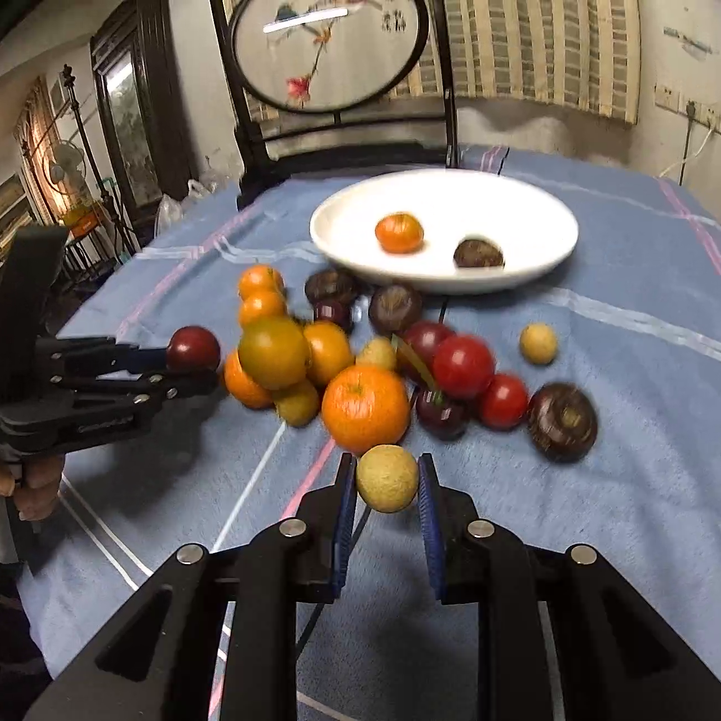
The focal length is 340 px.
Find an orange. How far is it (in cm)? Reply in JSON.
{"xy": [365, 409], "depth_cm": 16.0}
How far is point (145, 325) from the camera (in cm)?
27.8
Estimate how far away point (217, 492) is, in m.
0.17
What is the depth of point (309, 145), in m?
1.09
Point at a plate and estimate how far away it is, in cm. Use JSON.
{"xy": [534, 231], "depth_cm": 29.4}
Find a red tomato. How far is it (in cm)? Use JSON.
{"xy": [463, 366], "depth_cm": 15.1}
